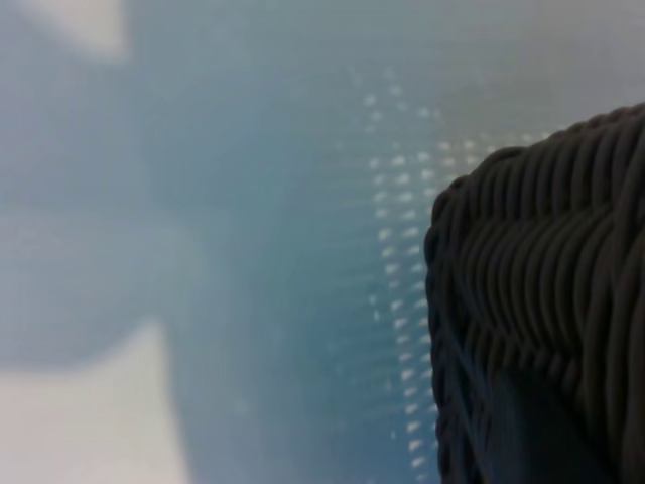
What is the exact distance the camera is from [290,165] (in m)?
0.138

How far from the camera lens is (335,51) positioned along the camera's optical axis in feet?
0.453

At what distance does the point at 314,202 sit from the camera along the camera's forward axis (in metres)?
0.142

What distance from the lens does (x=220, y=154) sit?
13.2 cm

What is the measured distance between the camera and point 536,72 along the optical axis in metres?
0.177

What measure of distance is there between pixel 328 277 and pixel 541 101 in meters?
0.098

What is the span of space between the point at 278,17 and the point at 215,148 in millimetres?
37

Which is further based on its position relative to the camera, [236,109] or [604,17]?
[604,17]

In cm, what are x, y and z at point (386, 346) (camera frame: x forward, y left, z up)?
(15.9, -1.8, -3.6)

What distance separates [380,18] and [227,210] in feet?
0.223

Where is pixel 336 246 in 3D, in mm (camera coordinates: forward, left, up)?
(147, -2, -5)

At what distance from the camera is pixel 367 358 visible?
0.511 ft

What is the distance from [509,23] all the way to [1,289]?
0.537ft

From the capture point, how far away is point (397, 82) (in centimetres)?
15.0

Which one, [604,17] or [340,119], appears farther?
[604,17]

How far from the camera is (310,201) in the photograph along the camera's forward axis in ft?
0.465

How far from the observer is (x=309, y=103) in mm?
137

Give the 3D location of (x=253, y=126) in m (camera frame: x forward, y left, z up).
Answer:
(0.133, 0.019, 0.026)

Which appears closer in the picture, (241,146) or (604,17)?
(241,146)

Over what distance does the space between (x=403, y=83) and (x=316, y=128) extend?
0.105ft

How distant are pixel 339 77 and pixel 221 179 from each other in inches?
1.64
